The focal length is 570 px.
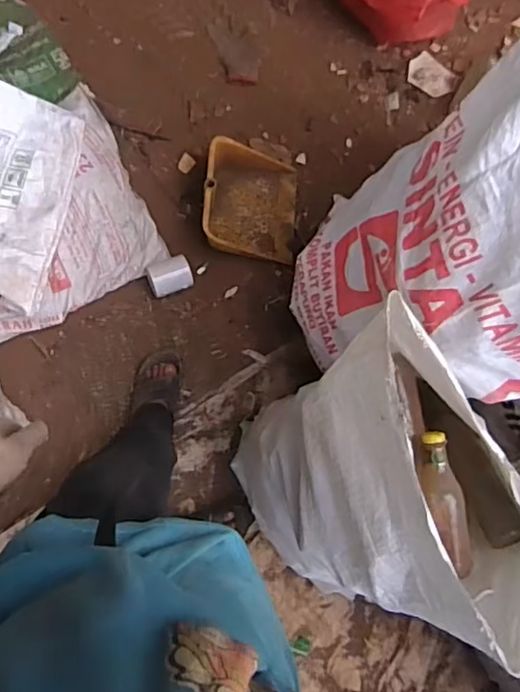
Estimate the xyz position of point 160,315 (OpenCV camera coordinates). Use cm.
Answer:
(-25.2, -7.9, 144.5)

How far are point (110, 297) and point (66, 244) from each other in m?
0.187

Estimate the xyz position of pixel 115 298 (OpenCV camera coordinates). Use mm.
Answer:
(-362, -119, 1422)

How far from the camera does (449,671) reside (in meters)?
1.386

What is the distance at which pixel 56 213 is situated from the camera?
4.105 ft

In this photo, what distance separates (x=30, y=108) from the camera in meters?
1.227

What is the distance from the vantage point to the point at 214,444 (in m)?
1.407

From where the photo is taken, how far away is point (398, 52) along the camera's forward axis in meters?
1.663

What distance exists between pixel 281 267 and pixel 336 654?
3.118 feet

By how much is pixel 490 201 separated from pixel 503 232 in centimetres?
4.4

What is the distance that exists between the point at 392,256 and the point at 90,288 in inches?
29.40

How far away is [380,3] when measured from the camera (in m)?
1.505

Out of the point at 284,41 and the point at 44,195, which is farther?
the point at 284,41

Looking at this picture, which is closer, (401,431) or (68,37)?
(401,431)

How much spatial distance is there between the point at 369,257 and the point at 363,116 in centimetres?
82.0

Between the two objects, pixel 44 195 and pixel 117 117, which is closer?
pixel 44 195

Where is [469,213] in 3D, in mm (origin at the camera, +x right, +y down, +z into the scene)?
(289, -184, 800)

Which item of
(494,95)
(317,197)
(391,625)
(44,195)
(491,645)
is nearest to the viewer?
(491,645)

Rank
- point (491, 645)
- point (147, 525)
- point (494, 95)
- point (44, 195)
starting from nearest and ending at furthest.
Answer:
1. point (147, 525)
2. point (491, 645)
3. point (494, 95)
4. point (44, 195)

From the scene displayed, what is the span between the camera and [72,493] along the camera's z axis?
0.610m

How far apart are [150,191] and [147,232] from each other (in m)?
0.150

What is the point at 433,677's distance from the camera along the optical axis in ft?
4.527

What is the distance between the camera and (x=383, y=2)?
1500 millimetres
